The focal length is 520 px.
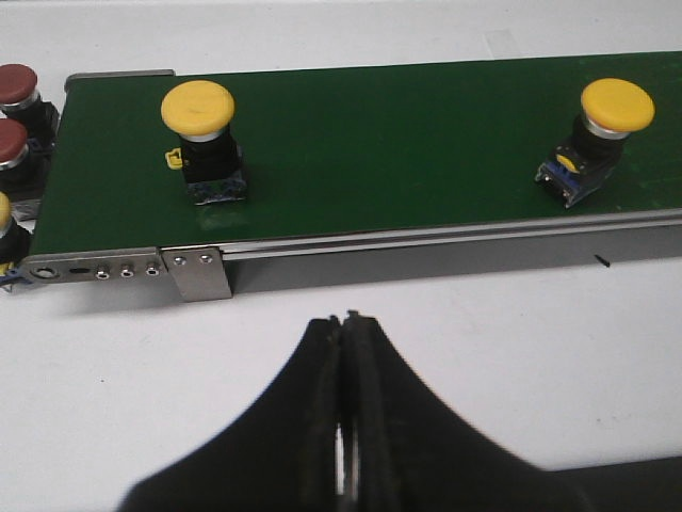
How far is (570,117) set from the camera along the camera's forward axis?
0.380 metres

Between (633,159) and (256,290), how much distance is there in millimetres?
277

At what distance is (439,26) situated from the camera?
54.3 cm

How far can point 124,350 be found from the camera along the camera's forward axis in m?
0.348

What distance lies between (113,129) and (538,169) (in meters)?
0.289

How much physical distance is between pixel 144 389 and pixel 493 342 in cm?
23.3

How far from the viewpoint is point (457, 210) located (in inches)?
13.06

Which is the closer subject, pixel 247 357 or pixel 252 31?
pixel 247 357

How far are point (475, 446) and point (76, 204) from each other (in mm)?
317

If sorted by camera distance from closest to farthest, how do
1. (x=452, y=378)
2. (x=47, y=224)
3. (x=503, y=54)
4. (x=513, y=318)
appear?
(x=47, y=224), (x=452, y=378), (x=513, y=318), (x=503, y=54)

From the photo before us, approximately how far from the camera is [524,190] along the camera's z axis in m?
0.343

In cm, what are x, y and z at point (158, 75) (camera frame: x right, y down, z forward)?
(-13.5, -11.5, 38.7)

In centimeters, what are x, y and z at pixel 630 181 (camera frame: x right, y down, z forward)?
(19.2, -3.3, 35.0)

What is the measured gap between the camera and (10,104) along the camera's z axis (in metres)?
0.369

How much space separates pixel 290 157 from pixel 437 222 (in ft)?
0.352

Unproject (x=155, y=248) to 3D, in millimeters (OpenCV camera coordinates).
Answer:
(-110, 9, 309)

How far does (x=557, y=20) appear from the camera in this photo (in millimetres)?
556

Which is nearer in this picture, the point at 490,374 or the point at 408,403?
the point at 408,403

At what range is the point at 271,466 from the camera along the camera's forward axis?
0.207 feet

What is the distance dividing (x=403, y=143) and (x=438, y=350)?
0.472 feet

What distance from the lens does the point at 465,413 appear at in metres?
0.335

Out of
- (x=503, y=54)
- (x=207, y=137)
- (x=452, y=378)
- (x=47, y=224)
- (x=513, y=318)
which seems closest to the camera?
(x=207, y=137)
